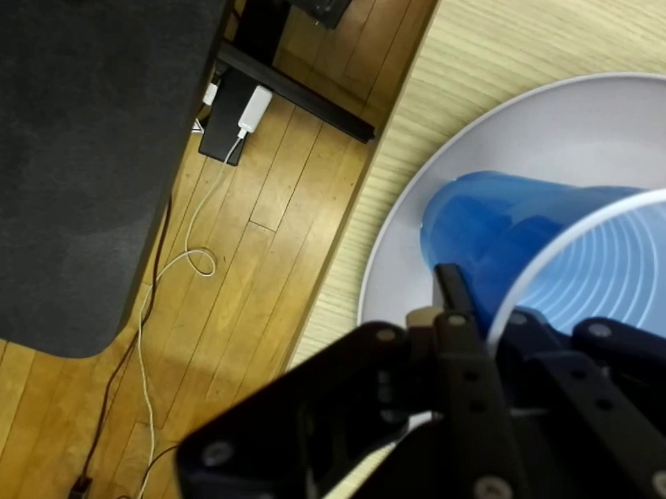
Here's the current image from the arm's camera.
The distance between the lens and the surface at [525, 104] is 25 centimeters.
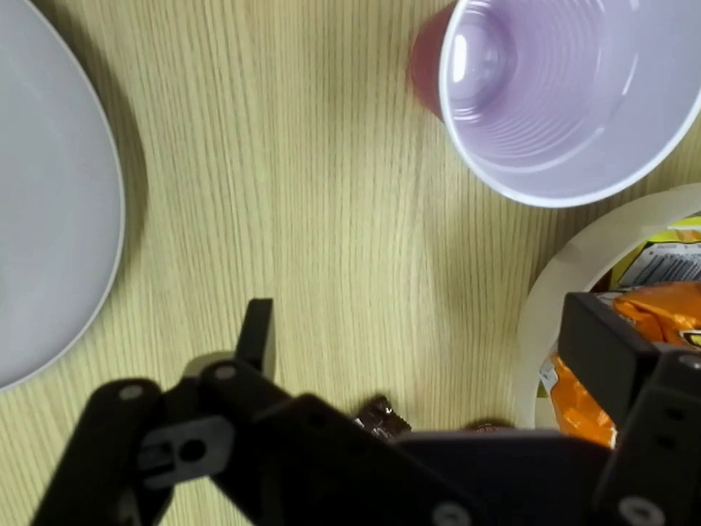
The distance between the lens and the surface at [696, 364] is 12 centimeters.
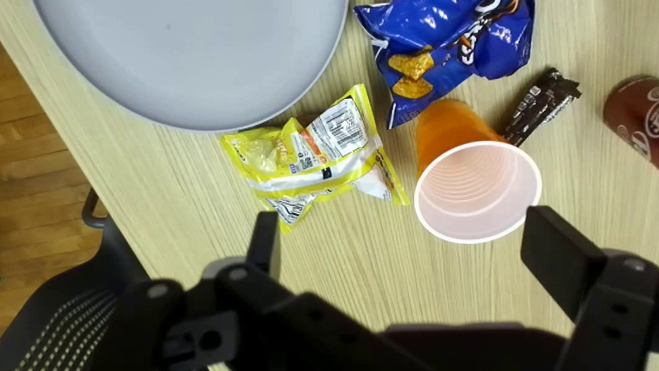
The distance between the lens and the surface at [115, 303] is 89 centimeters.
